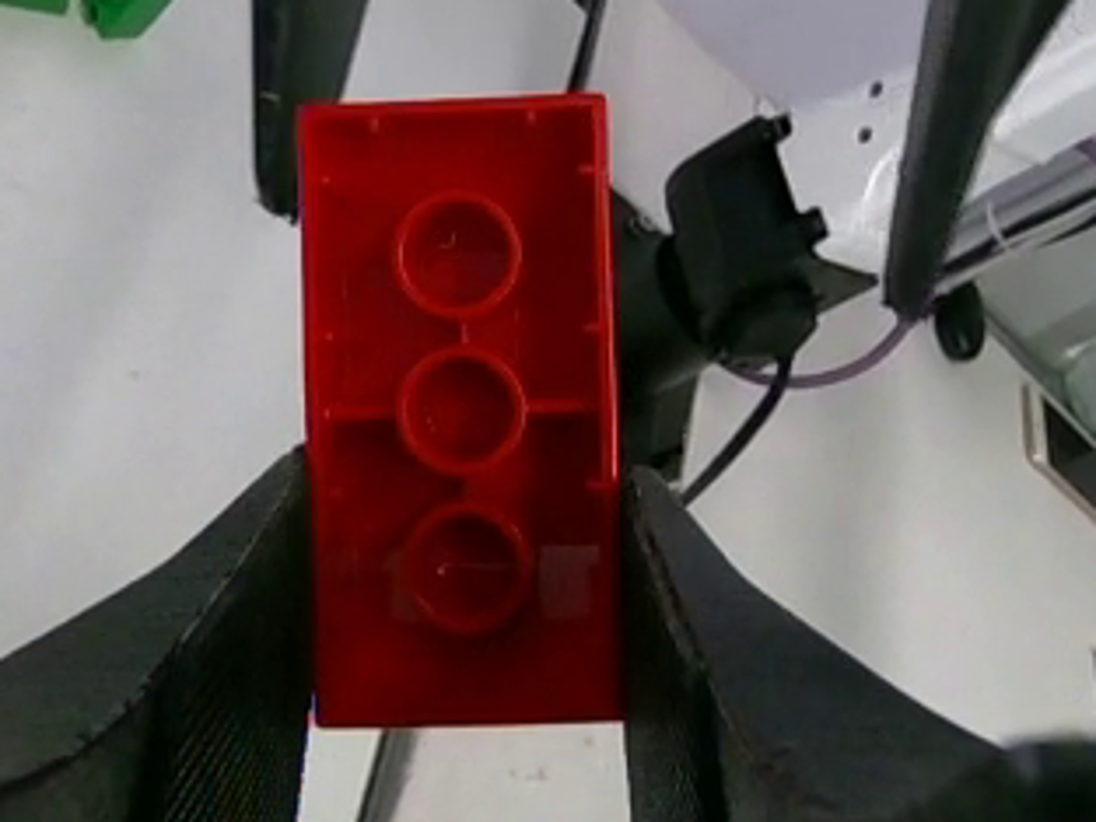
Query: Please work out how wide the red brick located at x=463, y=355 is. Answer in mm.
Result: 32 millimetres
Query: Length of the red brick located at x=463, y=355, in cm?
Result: 6.3 centimetres
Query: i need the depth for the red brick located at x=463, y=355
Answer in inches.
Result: 5.4 inches
